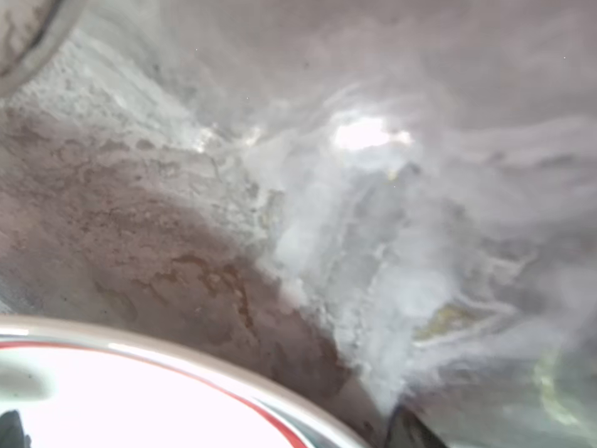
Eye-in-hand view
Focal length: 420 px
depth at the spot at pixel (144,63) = 6.6 centimetres
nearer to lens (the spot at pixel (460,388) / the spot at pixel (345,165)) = The spot at pixel (345,165)
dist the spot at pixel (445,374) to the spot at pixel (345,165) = 4.7 centimetres
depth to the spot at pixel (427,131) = 6.1 centimetres
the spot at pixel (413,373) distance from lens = 9.4 centimetres
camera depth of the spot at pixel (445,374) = 9.1 centimetres
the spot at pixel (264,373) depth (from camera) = 11.6 centimetres
